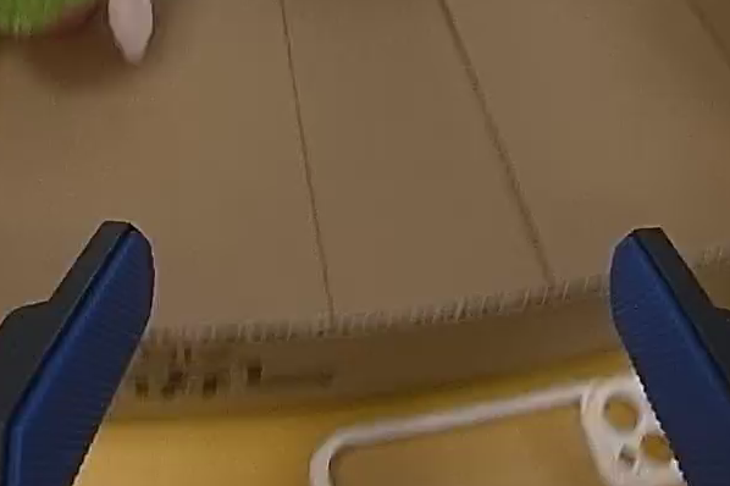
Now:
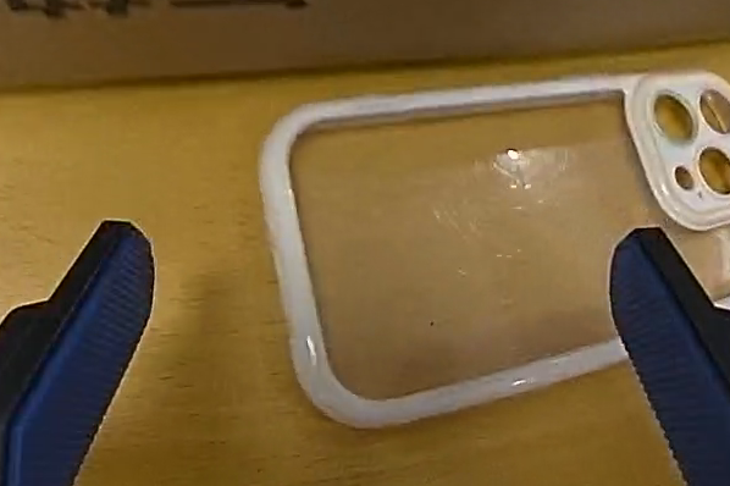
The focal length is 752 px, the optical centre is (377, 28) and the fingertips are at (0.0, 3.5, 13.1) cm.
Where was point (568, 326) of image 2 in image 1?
out of view
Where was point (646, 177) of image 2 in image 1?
[595, 459]
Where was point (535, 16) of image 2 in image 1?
[512, 353]
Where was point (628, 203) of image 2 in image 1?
[586, 476]
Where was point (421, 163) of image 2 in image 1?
[426, 462]
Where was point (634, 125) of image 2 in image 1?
[587, 422]
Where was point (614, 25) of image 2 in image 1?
[581, 345]
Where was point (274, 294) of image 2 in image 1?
out of view
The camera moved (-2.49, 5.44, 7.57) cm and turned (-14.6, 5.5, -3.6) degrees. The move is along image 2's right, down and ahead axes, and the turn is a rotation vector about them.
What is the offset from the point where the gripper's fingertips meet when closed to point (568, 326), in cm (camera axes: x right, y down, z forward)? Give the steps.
Match in image 1: out of view, so can't triangulate
Depth by eye ≈ 17.1 cm
Right of the camera ≈ 4.7 cm
Down from the camera ≈ 7.3 cm
From the fingertips = (right, down, depth) − fingertips = (4.7, 7.3, 17.1) − (0.0, 3.5, 13.1) = (4.7, 3.8, 4.0) cm
Between the fingers? no
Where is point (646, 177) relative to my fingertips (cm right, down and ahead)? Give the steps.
Match in image 1: (595, 459)
Lens distortion: too large to triangulate
Depth by eye ≈ 19.3 cm
Right of the camera ≈ 7.3 cm
Down from the camera ≈ 4.1 cm
From the fingertips = (right, down, depth) − fingertips = (7.3, 4.1, 19.3) − (0.0, 3.5, 13.1) = (7.3, 0.6, 6.2) cm
Between the fingers? no
